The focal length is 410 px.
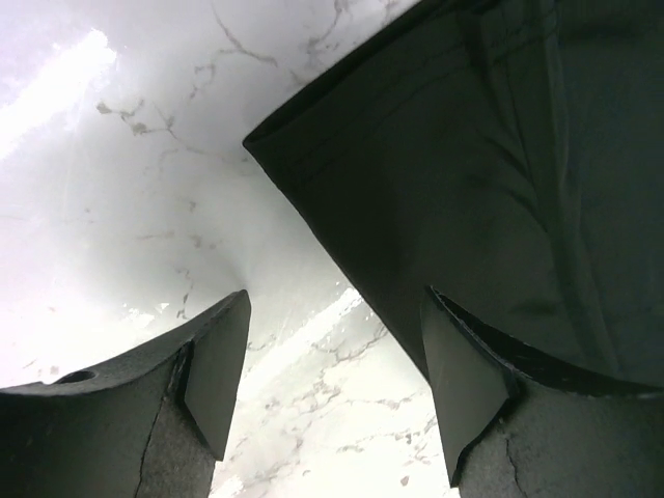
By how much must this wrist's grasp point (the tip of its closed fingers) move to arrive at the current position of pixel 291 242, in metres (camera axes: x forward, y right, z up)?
(0.003, -0.016, 0.022)

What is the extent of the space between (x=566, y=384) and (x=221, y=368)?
8.6cm

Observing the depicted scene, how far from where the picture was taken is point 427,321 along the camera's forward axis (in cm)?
14.2

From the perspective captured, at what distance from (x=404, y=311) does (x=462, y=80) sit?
9.9 centimetres

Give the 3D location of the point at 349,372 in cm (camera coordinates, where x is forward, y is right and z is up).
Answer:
(19.4, 0.5, -5.8)

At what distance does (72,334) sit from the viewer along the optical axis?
0.452ft

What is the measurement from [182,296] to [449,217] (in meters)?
0.110

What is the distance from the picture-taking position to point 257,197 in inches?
5.52

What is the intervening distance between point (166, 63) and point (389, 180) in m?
0.083

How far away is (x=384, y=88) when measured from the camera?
138 millimetres

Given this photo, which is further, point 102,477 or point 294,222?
point 294,222

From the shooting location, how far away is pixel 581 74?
0.536 feet

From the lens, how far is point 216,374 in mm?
109

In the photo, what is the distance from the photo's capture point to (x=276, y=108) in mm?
130

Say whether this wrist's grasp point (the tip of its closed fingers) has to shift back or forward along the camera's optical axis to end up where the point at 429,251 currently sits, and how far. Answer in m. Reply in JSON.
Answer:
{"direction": "forward", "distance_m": 0.025}

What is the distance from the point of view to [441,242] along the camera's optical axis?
0.574 feet

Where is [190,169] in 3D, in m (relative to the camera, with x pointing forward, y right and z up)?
(0.128, -0.047, 0.026)

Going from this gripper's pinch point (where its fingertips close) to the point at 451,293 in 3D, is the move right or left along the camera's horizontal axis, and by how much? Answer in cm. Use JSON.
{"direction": "right", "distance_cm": 5.6}

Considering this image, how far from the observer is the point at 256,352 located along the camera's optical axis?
0.169m

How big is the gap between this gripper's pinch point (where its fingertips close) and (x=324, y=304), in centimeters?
2.2

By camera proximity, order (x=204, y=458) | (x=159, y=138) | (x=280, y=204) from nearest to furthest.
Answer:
(x=204, y=458) < (x=159, y=138) < (x=280, y=204)

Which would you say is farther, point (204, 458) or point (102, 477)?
point (204, 458)

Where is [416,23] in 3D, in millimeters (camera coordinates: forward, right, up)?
(132, 26, 74)

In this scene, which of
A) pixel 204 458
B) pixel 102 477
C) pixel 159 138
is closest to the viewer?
pixel 102 477

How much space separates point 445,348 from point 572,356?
0.581 ft

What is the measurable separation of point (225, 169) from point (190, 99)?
0.077 ft

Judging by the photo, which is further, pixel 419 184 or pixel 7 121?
pixel 419 184
